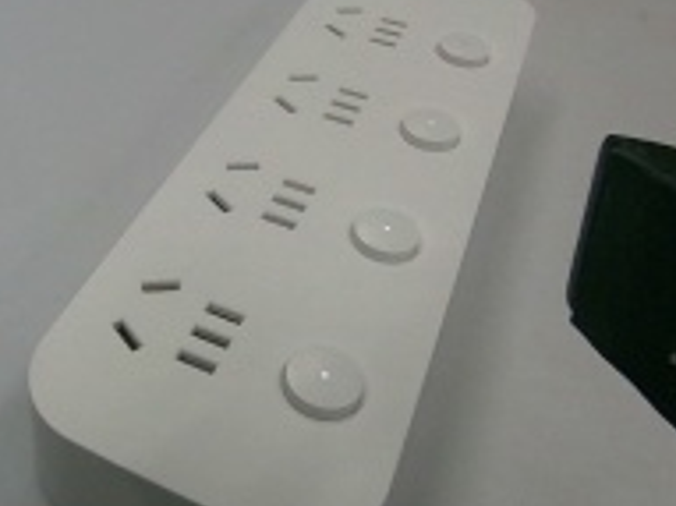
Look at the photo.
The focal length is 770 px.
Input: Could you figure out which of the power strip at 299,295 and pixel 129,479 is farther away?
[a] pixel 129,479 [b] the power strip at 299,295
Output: b
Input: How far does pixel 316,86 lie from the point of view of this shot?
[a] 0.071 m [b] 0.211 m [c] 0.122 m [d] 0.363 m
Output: b
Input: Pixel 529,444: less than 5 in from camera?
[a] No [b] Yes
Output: a
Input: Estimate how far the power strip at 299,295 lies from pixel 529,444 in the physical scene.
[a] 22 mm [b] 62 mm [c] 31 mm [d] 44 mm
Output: b
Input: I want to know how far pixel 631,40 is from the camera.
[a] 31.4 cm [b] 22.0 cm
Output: a
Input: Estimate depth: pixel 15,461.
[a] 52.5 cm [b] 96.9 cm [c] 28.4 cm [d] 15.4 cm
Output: d
